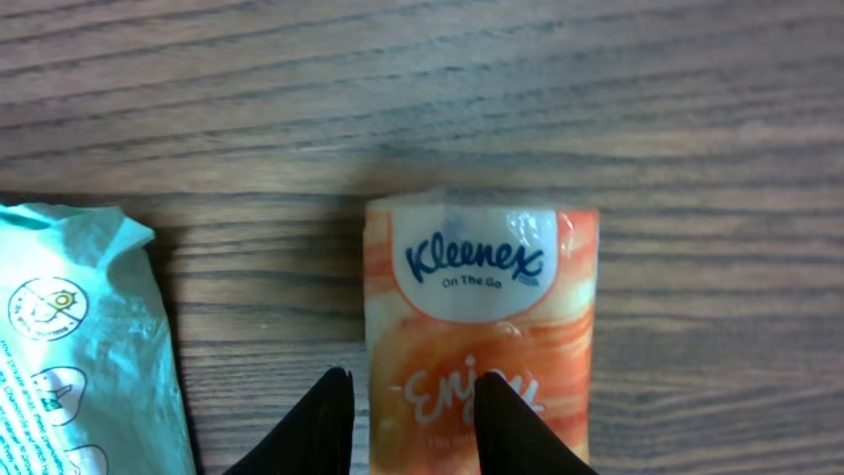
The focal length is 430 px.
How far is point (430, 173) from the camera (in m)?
0.115
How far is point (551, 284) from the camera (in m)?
0.087
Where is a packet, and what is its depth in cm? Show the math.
Position in the image: (482, 265)
Opposite edges: (367, 333), (591, 333)
Apparent size = 591 − 367 = 224 px
True size ≈ 4.8 cm
Distance from the camera = focal length × true size ÷ apparent size = 430 × 4.8 ÷ 224 = 9.2 cm
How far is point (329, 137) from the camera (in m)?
0.114
